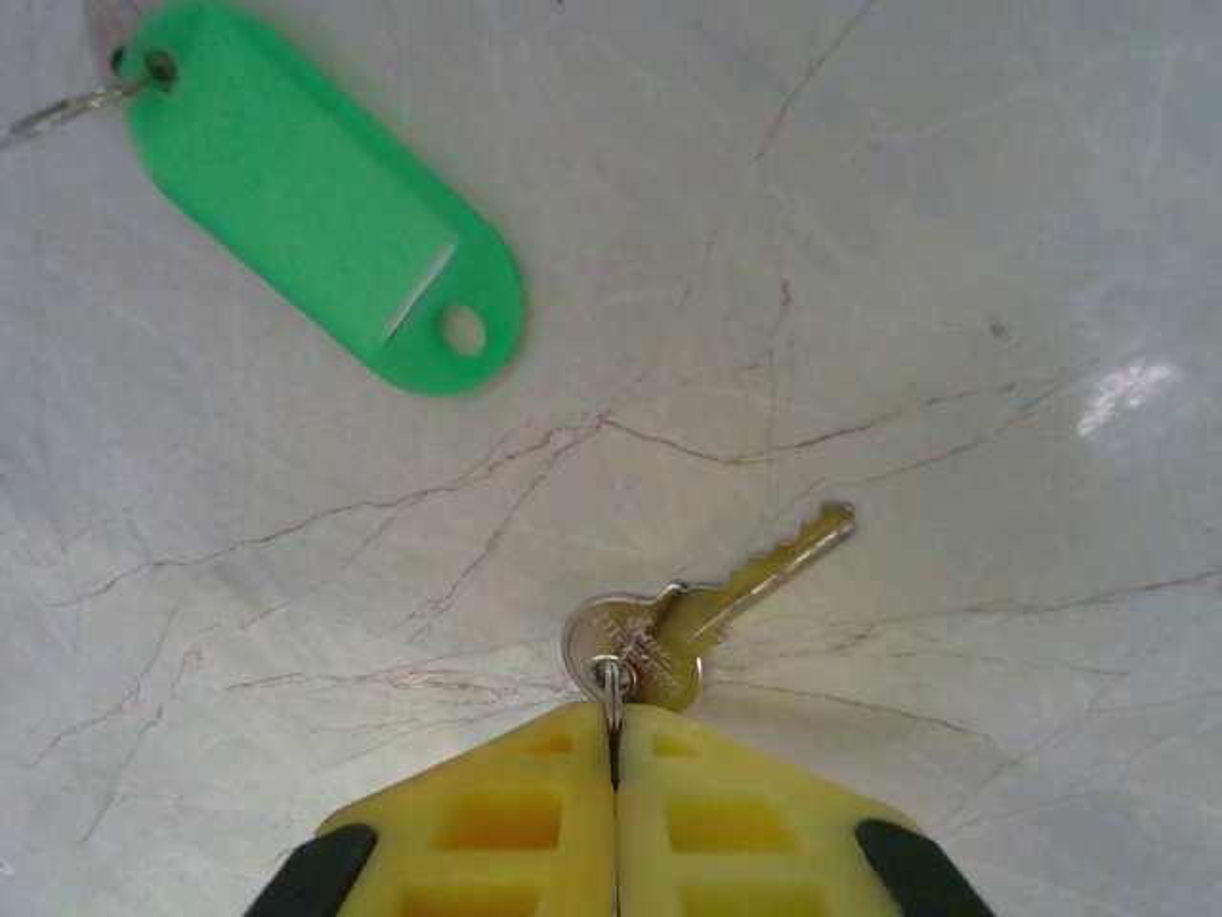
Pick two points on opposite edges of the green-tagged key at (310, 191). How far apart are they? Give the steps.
Actual size: about 4.9 cm
Endpoints: (115, 76), (524, 319)
Apparent size = sqrt((524 - 115)^2 + (319 - 76)^2) = 476 px
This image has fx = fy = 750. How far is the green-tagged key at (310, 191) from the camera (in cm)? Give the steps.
Depth = focal length * actual size / apparent size = 750 * 4.9 / 476 = 7.7 cm
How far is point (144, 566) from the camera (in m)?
0.12
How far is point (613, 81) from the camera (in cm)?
6.9
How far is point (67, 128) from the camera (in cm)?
8.6
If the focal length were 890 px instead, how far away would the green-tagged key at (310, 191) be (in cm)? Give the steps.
Depth = focal length * actual size / apparent size = 890 * 4.9 / 476 = 9.2 cm
